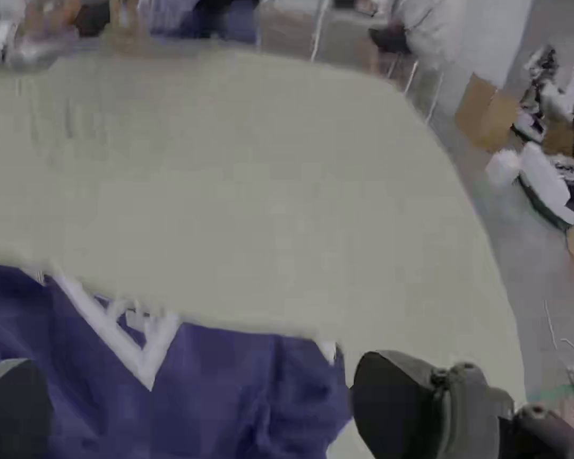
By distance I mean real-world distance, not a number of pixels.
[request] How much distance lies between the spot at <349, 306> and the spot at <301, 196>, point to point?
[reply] Approx. 18.7 cm.
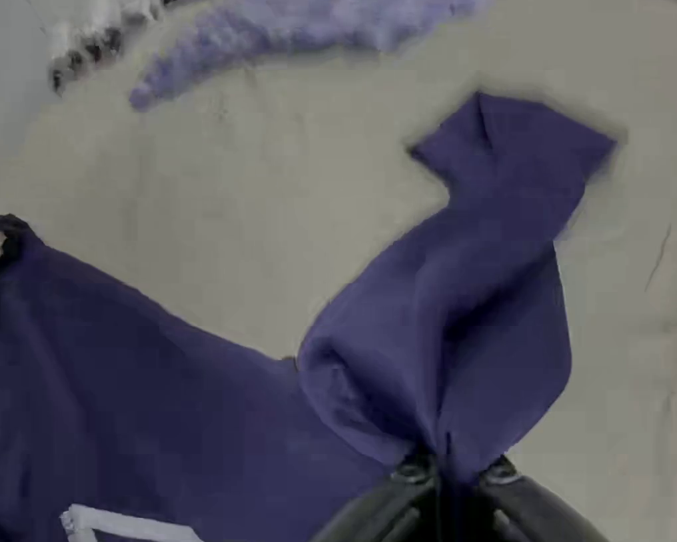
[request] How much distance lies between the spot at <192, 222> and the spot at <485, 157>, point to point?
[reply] Approx. 27.3 cm.
